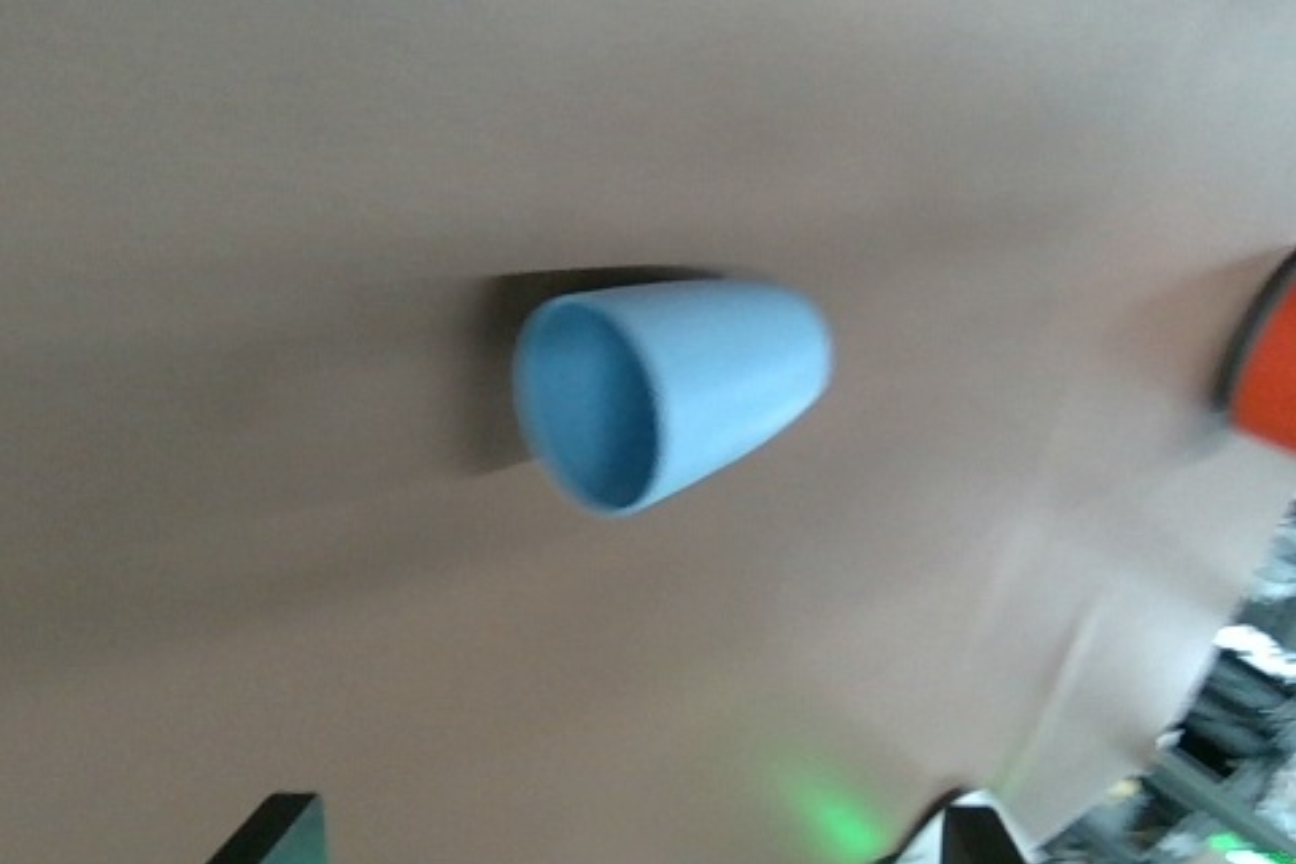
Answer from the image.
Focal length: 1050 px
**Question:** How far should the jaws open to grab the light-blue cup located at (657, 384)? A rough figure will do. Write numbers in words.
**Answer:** sixty-nine millimetres

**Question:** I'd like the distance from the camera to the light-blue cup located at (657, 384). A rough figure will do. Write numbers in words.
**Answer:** three hundred thirty-five millimetres

